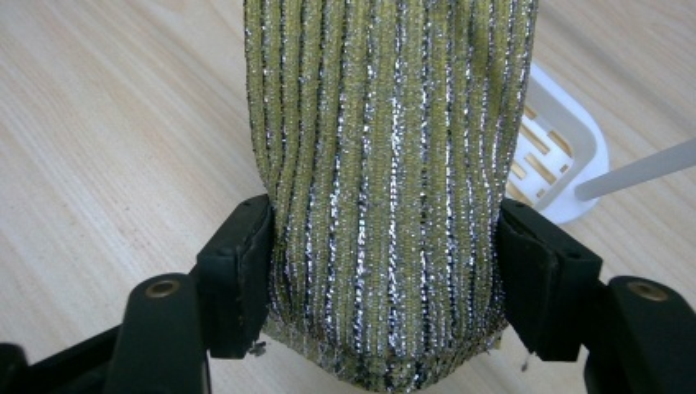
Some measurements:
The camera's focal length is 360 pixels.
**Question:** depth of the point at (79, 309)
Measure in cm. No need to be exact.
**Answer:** 15 centimetres.

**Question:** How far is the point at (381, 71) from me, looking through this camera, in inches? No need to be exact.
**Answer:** 3 inches.

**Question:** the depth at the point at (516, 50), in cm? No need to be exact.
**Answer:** 8 centimetres.

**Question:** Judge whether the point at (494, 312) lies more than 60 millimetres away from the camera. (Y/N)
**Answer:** Y.

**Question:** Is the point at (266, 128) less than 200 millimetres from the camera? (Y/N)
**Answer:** Y.

